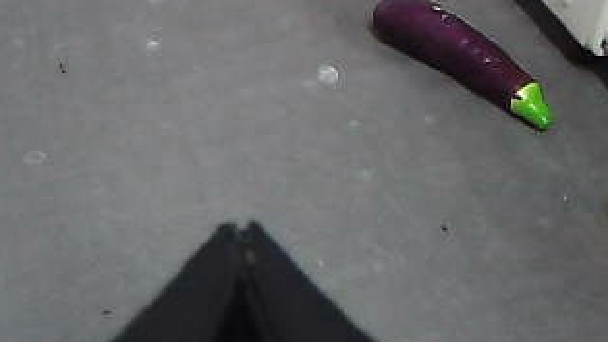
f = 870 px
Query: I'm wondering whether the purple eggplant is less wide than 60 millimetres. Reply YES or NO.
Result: YES
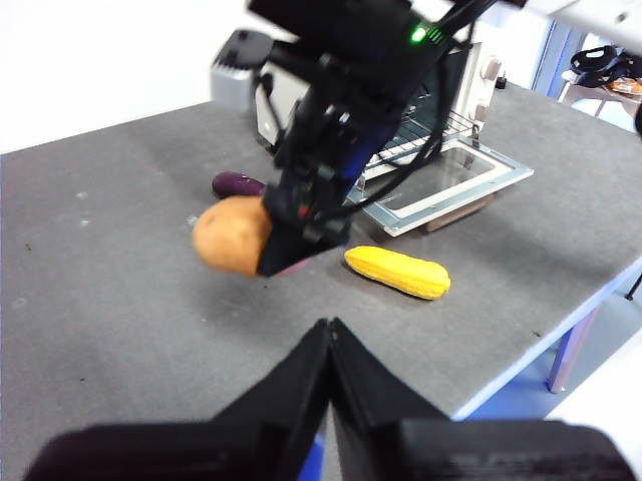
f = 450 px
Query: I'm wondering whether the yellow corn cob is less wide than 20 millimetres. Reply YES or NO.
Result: NO
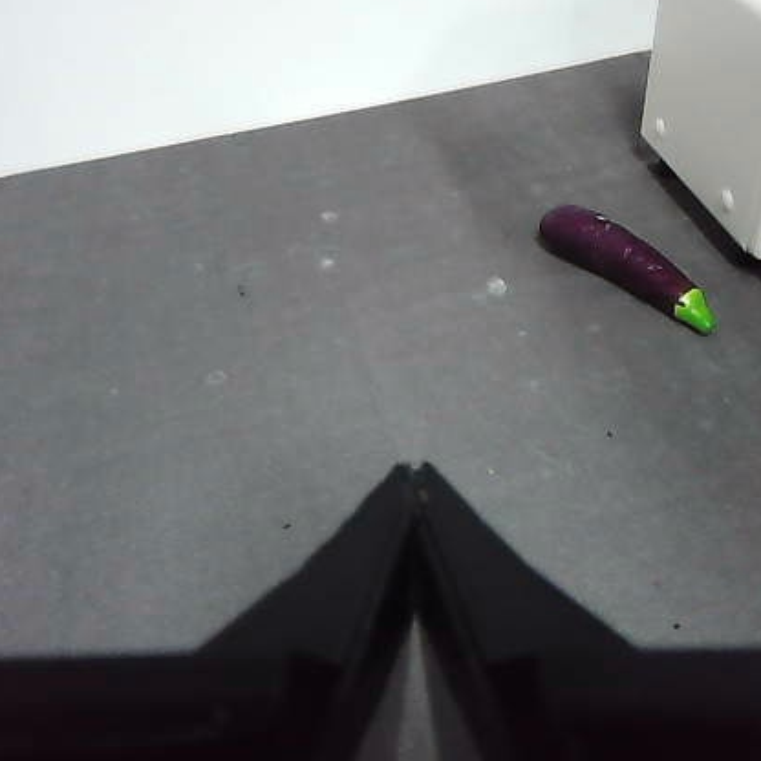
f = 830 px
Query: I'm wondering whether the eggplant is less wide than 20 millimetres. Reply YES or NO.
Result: NO
